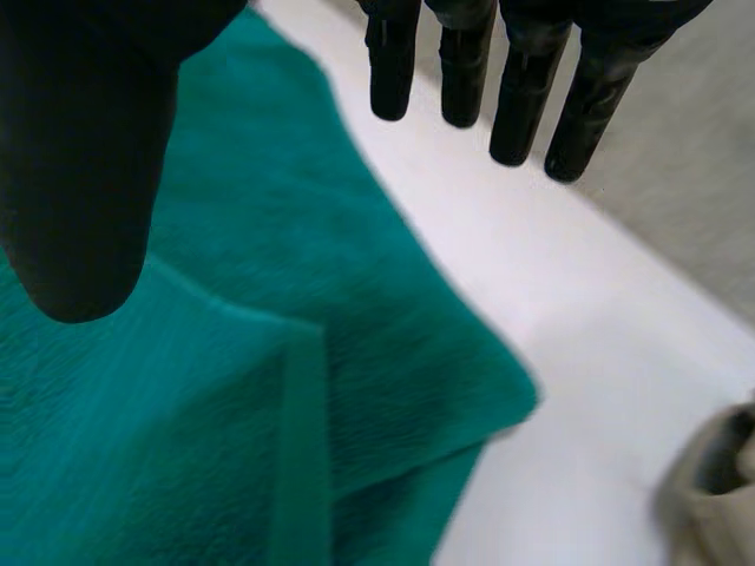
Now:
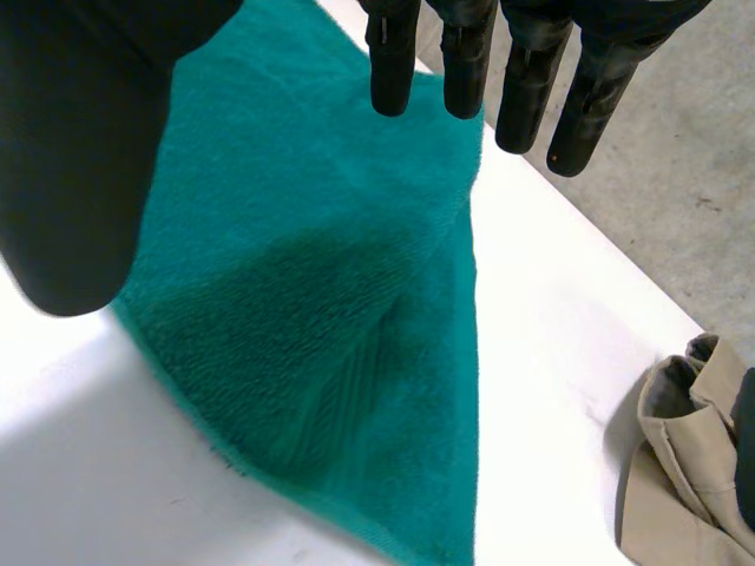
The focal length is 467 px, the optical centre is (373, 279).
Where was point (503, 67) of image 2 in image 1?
hidden
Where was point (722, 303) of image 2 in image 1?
out of view
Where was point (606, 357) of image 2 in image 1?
[656, 407]
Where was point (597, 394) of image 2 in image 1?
[642, 452]
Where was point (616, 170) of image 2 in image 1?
[670, 191]
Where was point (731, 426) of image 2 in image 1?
out of view
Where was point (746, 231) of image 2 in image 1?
out of view
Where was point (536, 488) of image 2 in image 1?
out of view
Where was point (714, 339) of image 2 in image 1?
out of view
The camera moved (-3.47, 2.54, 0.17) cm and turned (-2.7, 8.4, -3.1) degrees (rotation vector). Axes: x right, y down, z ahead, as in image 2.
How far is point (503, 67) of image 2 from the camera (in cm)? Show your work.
Match in image 1: hidden, so can't triangulate
Depth by eye ≈ 62.1 cm
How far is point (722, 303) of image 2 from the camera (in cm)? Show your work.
Match in image 1: out of view, so can't triangulate
Depth by eye ≈ 58.0 cm
